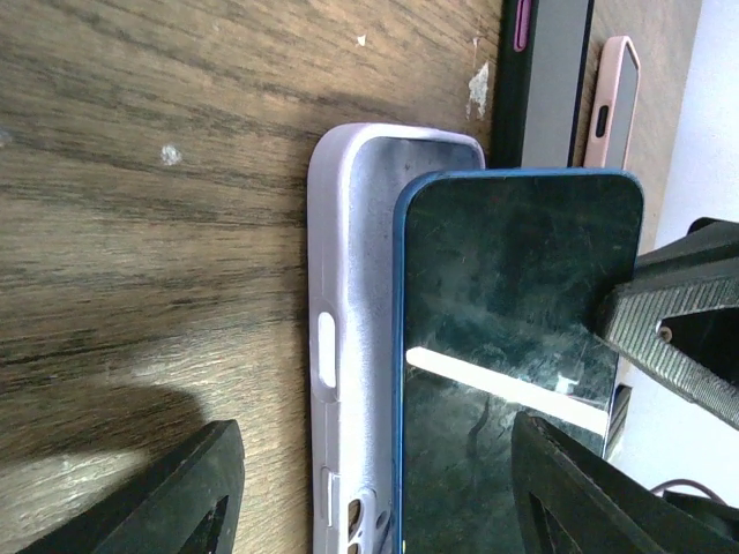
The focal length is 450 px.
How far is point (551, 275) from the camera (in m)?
0.125
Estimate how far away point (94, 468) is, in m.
0.078
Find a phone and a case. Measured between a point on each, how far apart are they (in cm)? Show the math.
Phone: pixel (509, 256), depth: about 12.1 cm
Case: pixel (344, 438), depth: about 11.6 cm
Offset in the image plane: about 6.4 cm
Depth offset = 12.1 - 11.6 = 0.5 cm
Distance = sqrt(offset in the image plane^2 + depth offset^2) = sqrt(6.4^2 + 0.5^2) = 6.4 cm
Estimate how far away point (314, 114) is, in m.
0.104
